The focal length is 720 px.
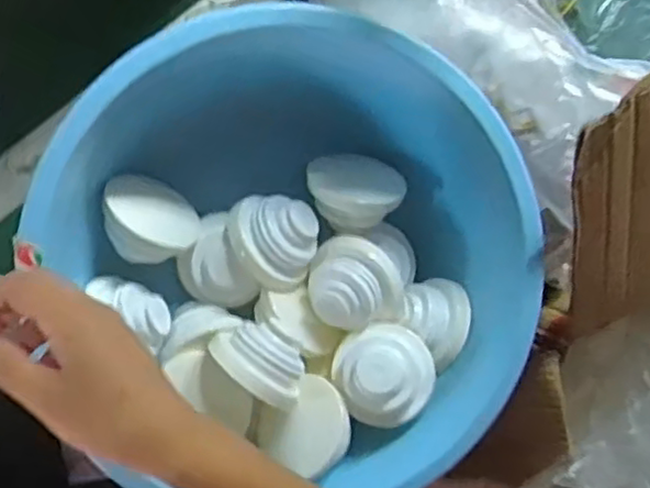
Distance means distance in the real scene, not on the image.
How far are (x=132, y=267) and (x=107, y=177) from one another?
3.25 inches

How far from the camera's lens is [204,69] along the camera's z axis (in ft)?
1.680

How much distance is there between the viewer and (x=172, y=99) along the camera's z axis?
0.526m

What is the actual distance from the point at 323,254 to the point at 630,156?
0.234 meters

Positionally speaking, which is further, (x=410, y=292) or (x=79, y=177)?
(x=410, y=292)

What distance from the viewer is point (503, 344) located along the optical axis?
1.813ft

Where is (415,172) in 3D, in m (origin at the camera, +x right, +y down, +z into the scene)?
(0.078, -0.062, 0.638)

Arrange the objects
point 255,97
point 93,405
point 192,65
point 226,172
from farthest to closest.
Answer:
point 226,172 → point 255,97 → point 192,65 → point 93,405

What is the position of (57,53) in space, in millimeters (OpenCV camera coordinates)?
(-257, -182, 687)

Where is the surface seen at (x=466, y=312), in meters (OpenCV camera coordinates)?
(0.114, 0.056, 0.590)

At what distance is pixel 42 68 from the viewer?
0.683m

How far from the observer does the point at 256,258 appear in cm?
57.3

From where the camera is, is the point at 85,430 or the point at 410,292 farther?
the point at 410,292

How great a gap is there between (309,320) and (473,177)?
172 millimetres

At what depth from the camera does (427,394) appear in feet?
1.855

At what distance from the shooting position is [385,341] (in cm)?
55.6

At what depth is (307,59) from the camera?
1.755 feet

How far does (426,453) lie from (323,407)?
8.7 centimetres

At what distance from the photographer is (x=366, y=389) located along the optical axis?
54.1cm

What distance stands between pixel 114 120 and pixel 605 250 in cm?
37.2

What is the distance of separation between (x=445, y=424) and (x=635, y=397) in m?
0.228

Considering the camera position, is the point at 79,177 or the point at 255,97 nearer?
the point at 79,177

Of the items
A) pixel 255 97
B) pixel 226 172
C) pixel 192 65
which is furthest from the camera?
pixel 226 172
